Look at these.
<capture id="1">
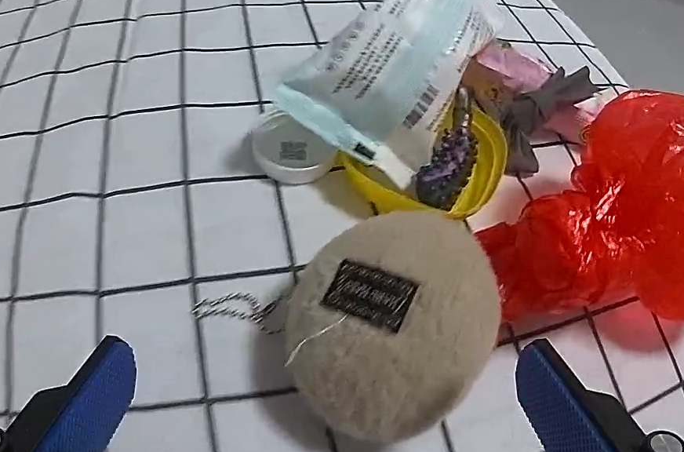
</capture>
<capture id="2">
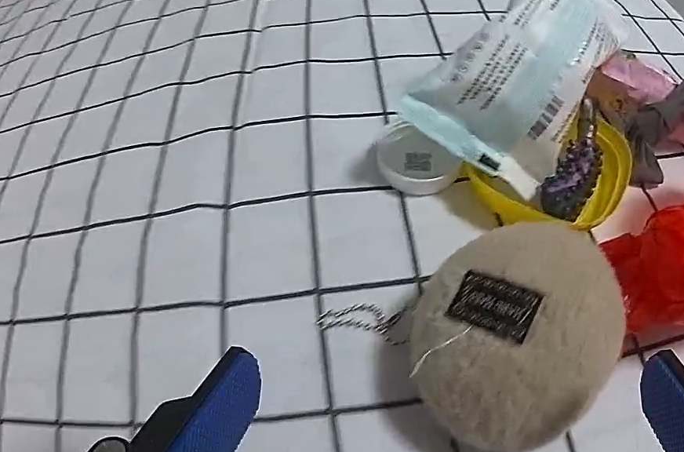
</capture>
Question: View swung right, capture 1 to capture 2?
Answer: no

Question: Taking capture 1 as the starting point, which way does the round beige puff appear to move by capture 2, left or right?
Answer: right

